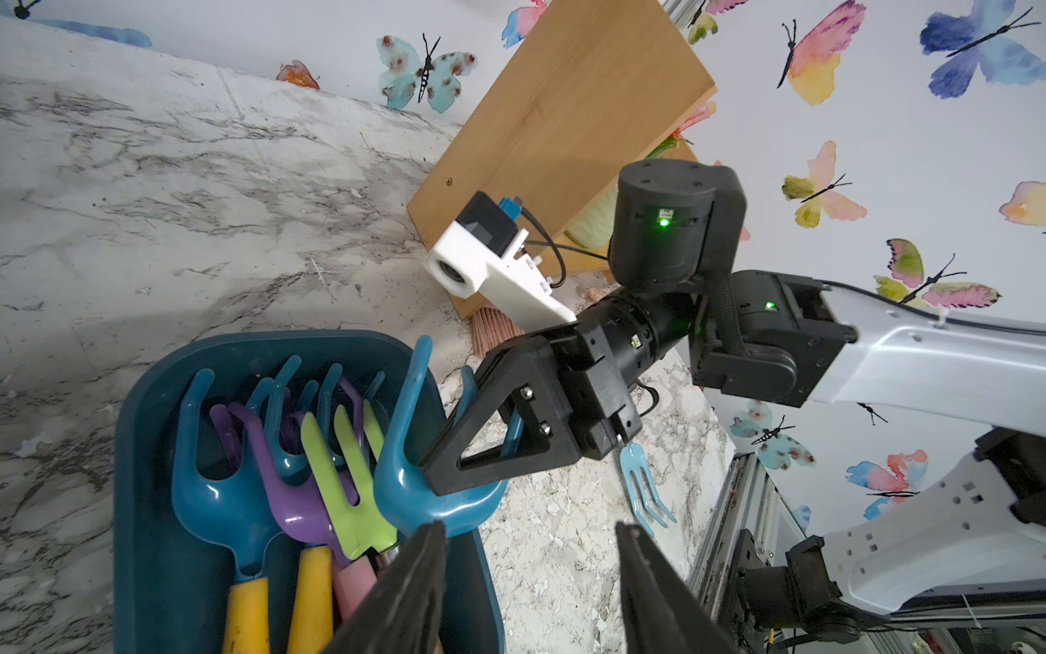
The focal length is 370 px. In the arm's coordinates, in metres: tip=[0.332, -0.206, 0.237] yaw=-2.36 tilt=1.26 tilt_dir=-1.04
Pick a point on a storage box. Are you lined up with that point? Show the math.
Storage box: at (141, 510)
Spot straight below the gripper: (335, 610)
Gap right in the image ≈ -0.101 m
Gap up in the image ≈ 0.029 m
Image right, in the arm's axes = (cos(yaw), sin(yaw)) = (cos(-2.36), sin(-2.36)) = (-0.710, -0.704)
Image up, in the arm's axes = (-sin(yaw), cos(yaw)) = (0.704, -0.710)
Move = gap right * image right + gap up * image up = -0.101 * (-0.710, -0.704) + 0.029 * (0.704, -0.710) = (0.092, 0.051) m
Target = tip + move = (0.332, -0.206) + (0.092, 0.051) = (0.424, -0.155) m
Length of the move = sqrt(0.092^2 + 0.051^2) = 0.105 m
Lined up (within 0.02 m)? 0.105 >= 0.02, so no
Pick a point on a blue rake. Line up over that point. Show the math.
Blue rake: at (413, 486)
Spot straight below the gripper: (335, 610)
Gap right in the image ≈ -0.002 m
Gap up in the image ≈ 0.036 m
Image right, in the arm's axes = (cos(yaw), sin(yaw)) = (cos(-2.36), sin(-2.36)) = (-0.710, -0.704)
Image up, in the arm's axes = (-sin(yaw), cos(yaw)) = (0.704, -0.710)
Move = gap right * image right + gap up * image up = -0.002 * (-0.710, -0.704) + 0.036 * (0.704, -0.710) = (0.027, -0.024) m
Target = tip + move = (0.332, -0.206) + (0.027, -0.024) = (0.359, -0.230) m
Length of the move = sqrt(0.027^2 + (-0.024)^2) = 0.036 m
Lined up already (within 0.02 m)? 0.036 >= 0.02, so no
